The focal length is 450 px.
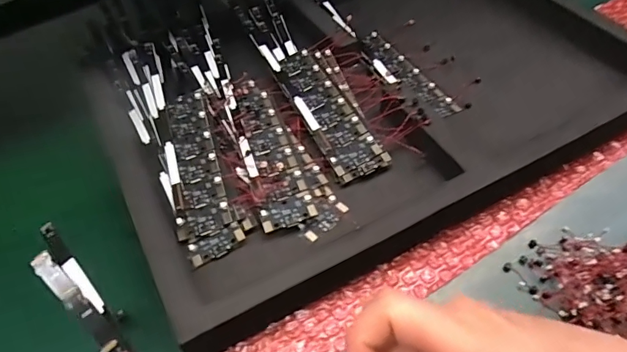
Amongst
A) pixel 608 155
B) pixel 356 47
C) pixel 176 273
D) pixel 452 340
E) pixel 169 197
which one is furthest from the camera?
pixel 356 47

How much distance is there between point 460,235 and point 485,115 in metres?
0.108

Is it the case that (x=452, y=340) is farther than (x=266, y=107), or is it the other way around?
(x=266, y=107)

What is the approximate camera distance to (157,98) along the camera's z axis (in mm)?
362

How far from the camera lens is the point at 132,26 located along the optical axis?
429 millimetres

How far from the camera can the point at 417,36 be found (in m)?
0.438

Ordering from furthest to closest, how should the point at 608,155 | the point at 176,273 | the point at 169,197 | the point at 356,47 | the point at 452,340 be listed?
the point at 356,47 → the point at 608,155 → the point at 169,197 → the point at 176,273 → the point at 452,340

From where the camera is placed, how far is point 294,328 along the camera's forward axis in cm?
27.5

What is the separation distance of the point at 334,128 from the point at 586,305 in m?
0.201

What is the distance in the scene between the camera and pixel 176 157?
0.332 meters

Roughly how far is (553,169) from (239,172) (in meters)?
0.235

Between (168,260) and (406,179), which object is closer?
(168,260)

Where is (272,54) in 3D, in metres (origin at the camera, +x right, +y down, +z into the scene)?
(-0.037, -0.108, 0.400)

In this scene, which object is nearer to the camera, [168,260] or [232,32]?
[168,260]

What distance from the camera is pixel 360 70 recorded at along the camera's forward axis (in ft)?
1.351

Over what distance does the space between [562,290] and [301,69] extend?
0.253 m

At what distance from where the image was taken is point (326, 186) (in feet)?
1.048

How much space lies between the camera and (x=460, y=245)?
1.017ft

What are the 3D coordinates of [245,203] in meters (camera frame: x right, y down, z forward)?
(-0.046, 0.019, 0.307)

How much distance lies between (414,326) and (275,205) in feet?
0.546

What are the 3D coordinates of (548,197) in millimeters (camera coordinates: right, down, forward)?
(172, 16, 329)

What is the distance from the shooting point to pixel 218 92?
0.379 metres

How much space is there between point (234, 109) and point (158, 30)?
0.425 feet
